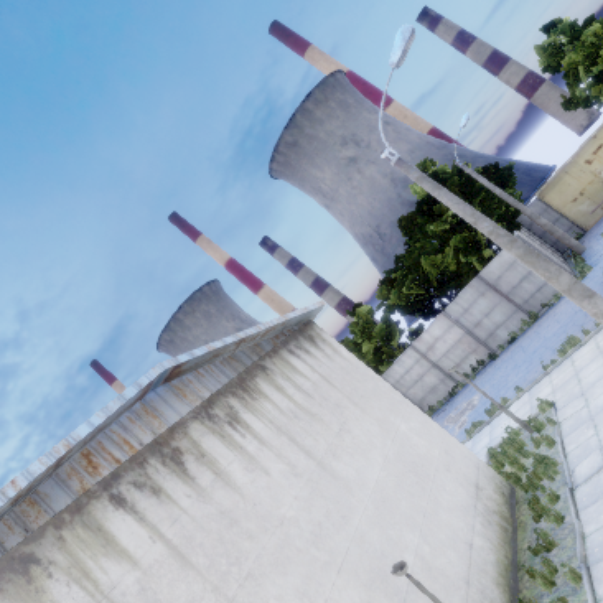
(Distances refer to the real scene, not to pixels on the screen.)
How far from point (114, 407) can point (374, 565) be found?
5.90m

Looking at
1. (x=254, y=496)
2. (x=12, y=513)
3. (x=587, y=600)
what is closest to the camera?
(x=12, y=513)

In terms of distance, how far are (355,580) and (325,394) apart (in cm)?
548

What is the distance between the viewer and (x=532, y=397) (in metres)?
21.7

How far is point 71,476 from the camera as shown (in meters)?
7.41

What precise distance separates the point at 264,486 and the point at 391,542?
311 centimetres

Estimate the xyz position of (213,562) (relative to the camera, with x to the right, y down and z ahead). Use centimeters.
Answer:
(-140, 414, 781)

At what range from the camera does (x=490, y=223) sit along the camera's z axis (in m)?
13.7

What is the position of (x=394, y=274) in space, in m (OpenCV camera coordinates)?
(5.82, -1.54, 37.20)

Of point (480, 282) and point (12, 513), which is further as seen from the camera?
point (480, 282)

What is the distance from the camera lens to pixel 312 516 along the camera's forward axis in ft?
33.1

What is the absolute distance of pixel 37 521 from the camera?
21.4 feet

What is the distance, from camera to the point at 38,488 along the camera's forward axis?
6.91 meters

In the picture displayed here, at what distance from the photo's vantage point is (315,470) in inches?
447

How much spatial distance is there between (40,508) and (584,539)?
37.1 feet

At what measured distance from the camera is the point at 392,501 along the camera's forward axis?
12.2 metres

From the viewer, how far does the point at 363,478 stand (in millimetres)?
12201

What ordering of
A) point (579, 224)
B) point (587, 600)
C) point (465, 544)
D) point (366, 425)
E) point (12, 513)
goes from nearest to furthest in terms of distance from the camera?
point (12, 513), point (587, 600), point (465, 544), point (366, 425), point (579, 224)

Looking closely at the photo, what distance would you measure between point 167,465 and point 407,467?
725 centimetres

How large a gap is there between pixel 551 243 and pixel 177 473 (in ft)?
117

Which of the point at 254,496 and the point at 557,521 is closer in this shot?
the point at 254,496

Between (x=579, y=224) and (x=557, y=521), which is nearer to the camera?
(x=557, y=521)

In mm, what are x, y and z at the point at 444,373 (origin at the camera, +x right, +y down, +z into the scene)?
(8296, 4599, 33653)
